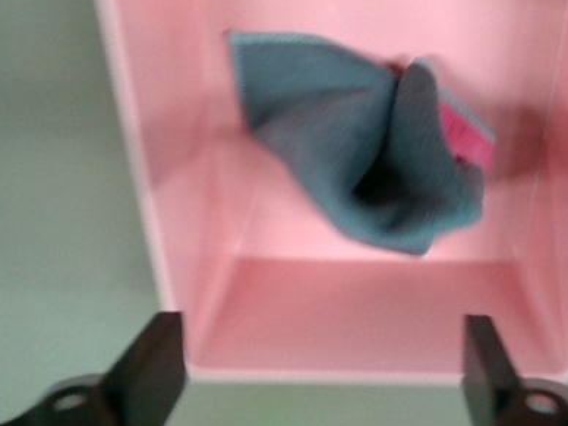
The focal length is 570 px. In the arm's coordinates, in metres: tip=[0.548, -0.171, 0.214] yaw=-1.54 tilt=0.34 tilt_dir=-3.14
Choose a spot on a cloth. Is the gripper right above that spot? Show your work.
Cloth: pixel (360, 151)
Spot straight below the gripper: (347, 80)
Offset right in the picture: about 0.008 m
Offset up in the picture: about -0.026 m
Picture right, in the arm's axes = (cos(yaw), sin(yaw)) = (cos(-1.54), sin(-1.54)) = (0.031, -1.000)
Picture up, in the arm's axes = (-sin(yaw), cos(yaw)) = (1.000, 0.031)
Move = offset right * picture right + offset up * picture up = 0.008 * (0.031, -1.000) + (-0.026) * (1.000, 0.031) = (-0.026, -0.009) m
New position = tip + move = (0.548, -0.171) + (-0.026, -0.009) = (0.522, -0.180) m
Length of the move = sqrt((-0.026)^2 + (-0.009)^2) = 0.028 m
Lined up (within 0.02 m)? 0.028 >= 0.02, so no
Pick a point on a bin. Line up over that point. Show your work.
Bin: pixel (123, 69)
Spot straight below the gripper: (347, 80)
Offset right in the picture: about -0.098 m
Offset up in the picture: about 0.039 m
Picture right, in the arm's axes = (cos(yaw), sin(yaw)) = (cos(-1.54), sin(-1.54)) = (0.031, -1.000)
Picture up, in the arm's axes = (-sin(yaw), cos(yaw)) = (1.000, 0.031)
Move = offset right * picture right + offset up * picture up = -0.098 * (0.031, -1.000) + 0.039 * (1.000, 0.031) = (0.036, 0.099) m
New position = tip + move = (0.548, -0.171) + (0.036, 0.099) = (0.584, -0.072) m
Length of the move = sqrt(0.036^2 + 0.099^2) = 0.105 m
Lined up to begin with (within 0.02 m)? 0.105 >= 0.02, so no
